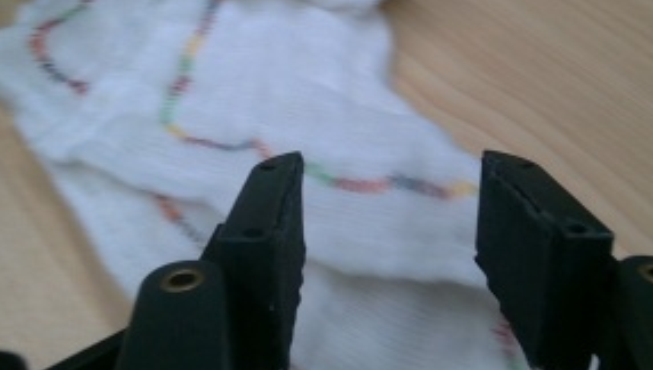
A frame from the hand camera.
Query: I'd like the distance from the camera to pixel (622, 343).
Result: It's 6.4 centimeters away.
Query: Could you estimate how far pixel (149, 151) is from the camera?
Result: That's 18.7 centimeters.
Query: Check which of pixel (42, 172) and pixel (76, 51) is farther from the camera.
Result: Pixel (76, 51) is further.
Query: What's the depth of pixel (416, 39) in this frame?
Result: 22.6 centimeters, roughly.
